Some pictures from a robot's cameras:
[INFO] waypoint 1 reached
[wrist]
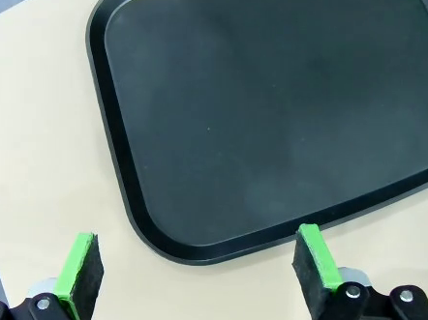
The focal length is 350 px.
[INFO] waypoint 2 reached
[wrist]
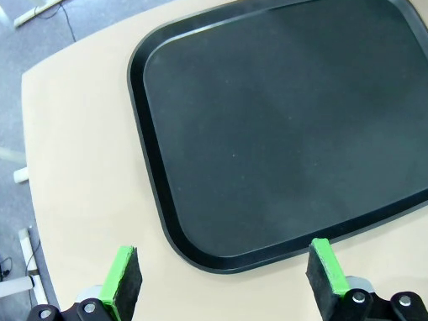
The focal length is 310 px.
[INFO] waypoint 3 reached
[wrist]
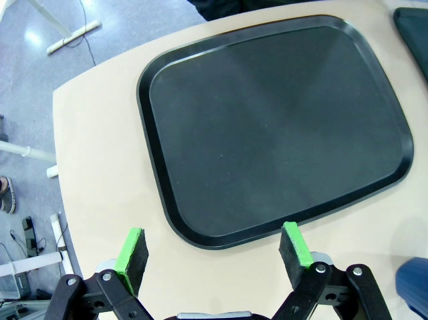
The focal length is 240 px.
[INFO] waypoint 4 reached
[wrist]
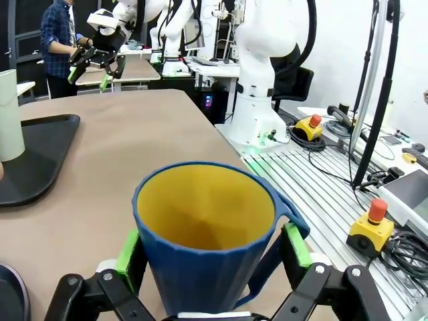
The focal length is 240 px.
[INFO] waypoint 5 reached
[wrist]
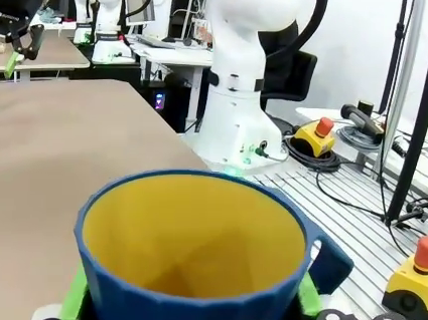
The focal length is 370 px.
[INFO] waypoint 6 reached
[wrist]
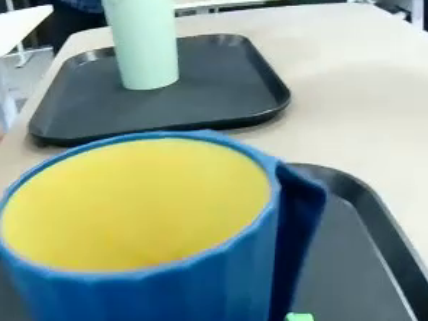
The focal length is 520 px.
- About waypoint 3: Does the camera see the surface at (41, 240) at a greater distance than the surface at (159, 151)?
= yes
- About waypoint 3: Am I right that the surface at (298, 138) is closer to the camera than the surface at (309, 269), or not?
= no
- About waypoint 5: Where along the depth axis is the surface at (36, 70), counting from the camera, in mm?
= 1536
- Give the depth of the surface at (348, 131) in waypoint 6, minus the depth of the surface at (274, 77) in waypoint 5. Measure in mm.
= -2090
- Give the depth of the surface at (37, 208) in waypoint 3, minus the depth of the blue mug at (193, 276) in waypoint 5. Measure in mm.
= 1101
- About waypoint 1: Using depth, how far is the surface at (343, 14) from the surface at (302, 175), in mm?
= 154
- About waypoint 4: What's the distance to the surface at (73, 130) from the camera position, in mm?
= 441
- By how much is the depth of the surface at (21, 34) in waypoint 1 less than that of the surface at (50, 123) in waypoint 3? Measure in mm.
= 1028
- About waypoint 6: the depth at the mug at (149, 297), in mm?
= 106
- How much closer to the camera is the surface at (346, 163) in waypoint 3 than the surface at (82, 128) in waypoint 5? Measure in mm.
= 229
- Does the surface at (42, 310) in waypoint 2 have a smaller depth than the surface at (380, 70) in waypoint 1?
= yes
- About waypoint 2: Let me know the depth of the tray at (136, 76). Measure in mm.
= 308
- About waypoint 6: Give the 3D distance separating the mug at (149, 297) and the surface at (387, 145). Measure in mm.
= 353
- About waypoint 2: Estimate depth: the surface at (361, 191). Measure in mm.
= 265
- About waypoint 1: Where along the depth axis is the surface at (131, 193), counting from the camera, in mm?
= 277
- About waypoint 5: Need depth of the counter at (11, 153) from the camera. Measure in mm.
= 393
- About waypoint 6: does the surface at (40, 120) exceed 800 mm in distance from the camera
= no
